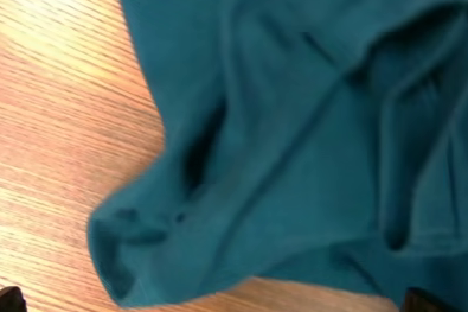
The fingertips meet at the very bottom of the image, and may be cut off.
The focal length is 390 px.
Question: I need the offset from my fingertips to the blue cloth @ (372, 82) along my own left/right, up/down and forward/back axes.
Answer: right 7.9 centimeters, up 2.7 centimeters, forward 12.1 centimeters

